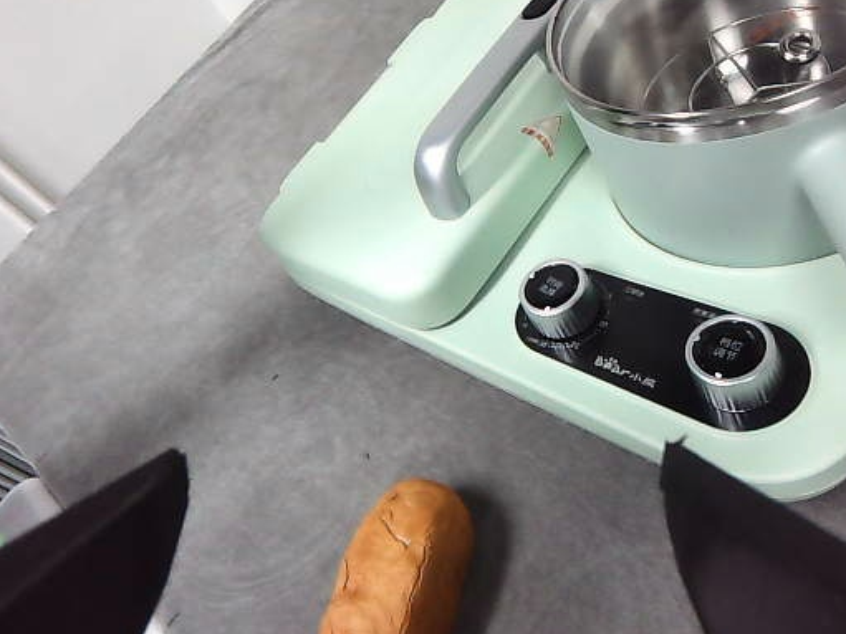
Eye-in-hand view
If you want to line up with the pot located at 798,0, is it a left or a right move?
right
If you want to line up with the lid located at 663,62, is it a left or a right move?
right
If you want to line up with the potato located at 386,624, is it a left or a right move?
left
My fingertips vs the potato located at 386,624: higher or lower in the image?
higher
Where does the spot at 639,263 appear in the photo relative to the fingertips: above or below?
above
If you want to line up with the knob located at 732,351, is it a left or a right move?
right
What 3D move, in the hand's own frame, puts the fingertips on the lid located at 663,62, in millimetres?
right: 107 mm; up: 47 mm; forward: 247 mm
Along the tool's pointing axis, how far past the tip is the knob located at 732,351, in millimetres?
154 mm
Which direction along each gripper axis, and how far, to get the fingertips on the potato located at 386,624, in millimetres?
left: 16 mm; down: 173 mm; forward: 140 mm
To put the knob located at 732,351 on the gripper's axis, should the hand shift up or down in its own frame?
down
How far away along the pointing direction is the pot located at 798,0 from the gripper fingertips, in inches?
9 in
